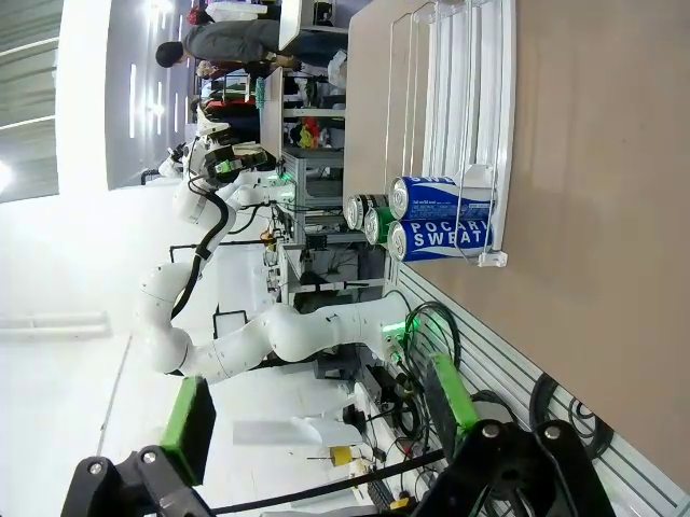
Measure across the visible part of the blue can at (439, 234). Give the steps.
Actual size ≈ 4.6 cm
Endpoints: (439, 221), (440, 258)
Size in the image = √((440 - 439)² + (258 - 221)²) = 37 px
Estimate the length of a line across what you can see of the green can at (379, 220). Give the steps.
Actual size ≈ 4.9 cm
Endpoints: (379, 208), (379, 243)
Size in the image = 243 - 208 = 35 px
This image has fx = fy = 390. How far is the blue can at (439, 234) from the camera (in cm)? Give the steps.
Distance = focal length × actual size / size in the image = 390 × 4.6 / 37 = 48.5 cm
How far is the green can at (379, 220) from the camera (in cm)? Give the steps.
Distance = focal length × actual size / size in the image = 390 × 4.9 / 35 = 54.6 cm
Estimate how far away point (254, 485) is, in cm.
236.7
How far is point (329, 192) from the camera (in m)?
2.95
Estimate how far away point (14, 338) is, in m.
3.57
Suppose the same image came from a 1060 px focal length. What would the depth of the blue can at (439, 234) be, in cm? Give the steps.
Distance = focal length × actual size / size in the image = 1060 × 4.6 / 37 = 131.8 cm
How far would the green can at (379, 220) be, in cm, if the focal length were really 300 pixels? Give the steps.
Distance = focal length × actual size / size in the image = 300 × 4.9 / 35 = 42.0 cm
